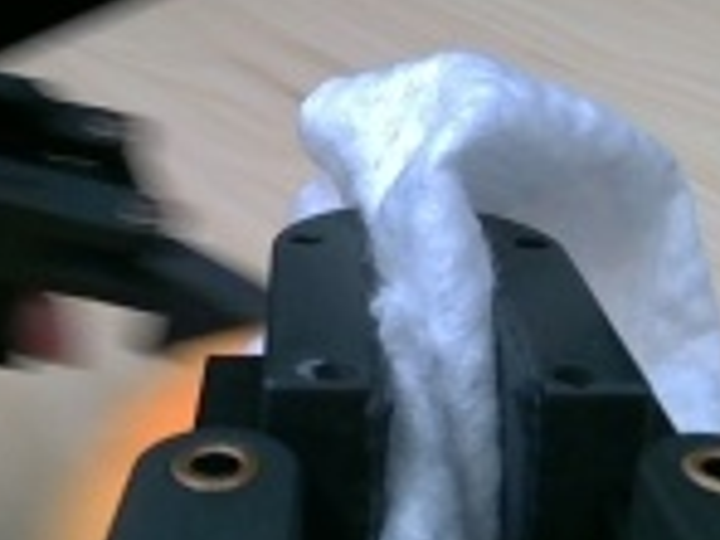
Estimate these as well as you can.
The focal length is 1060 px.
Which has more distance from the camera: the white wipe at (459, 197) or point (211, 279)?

point (211, 279)

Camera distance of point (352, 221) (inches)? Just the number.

3.9

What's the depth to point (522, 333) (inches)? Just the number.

3.2

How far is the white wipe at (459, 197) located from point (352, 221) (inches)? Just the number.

0.4

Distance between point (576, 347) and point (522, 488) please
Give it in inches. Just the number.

0.4

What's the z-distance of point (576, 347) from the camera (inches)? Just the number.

3.1

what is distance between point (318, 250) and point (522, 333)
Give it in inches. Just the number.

0.8

